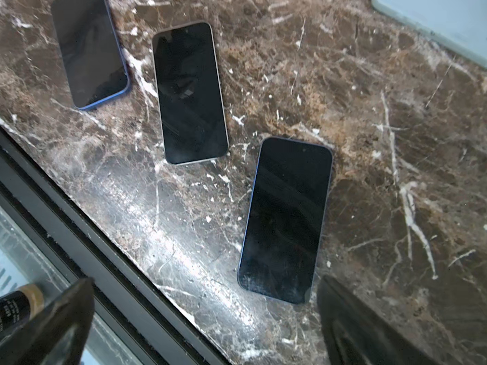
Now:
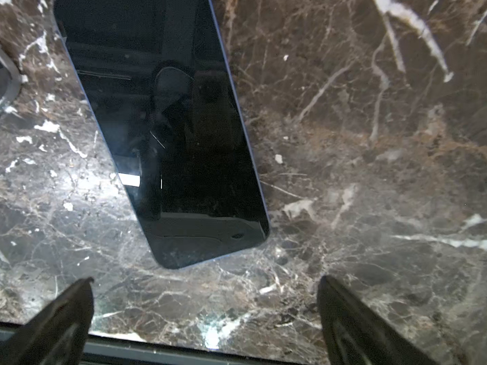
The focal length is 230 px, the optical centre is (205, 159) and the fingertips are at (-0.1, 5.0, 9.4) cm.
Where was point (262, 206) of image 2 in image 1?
[310, 285]
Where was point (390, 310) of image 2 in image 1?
out of view
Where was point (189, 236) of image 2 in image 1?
[264, 274]
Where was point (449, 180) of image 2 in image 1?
[423, 340]
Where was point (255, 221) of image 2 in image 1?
[302, 290]
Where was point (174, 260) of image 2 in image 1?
[248, 283]
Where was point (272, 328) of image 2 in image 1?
out of view
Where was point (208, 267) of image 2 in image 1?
[260, 301]
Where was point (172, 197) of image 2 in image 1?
[267, 249]
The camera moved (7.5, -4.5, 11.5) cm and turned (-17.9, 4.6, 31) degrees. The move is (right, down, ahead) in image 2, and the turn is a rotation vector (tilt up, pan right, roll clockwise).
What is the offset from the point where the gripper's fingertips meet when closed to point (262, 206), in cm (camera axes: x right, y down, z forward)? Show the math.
Match in image 1: (310, 285)
Lens distortion: small, but non-square pixels can throw off triangulation
Estimated depth ≈ 12.5 cm
Right of the camera ≈ 3.1 cm
Down from the camera ≈ 2.4 cm
From the fingertips = (right, down, depth) - fingertips = (3.1, 2.4, 12.5) - (-0.1, 5.0, 9.4) = (3.2, -2.6, 3.1) cm
If I closed now, would that point be between the fingertips? no
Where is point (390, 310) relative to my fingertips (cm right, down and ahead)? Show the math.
Match in image 1: out of view, so can't triangulate
Estimated depth ≈ 14.9 cm
Right of the camera ≈ 12.0 cm
Down from the camera ≈ 9.2 cm
From the fingertips = (right, down, depth) - fingertips = (12.0, 9.2, 14.9) - (-0.1, 5.0, 9.4) = (12.1, 4.2, 5.5) cm
If I closed now, would that point be between the fingertips? no
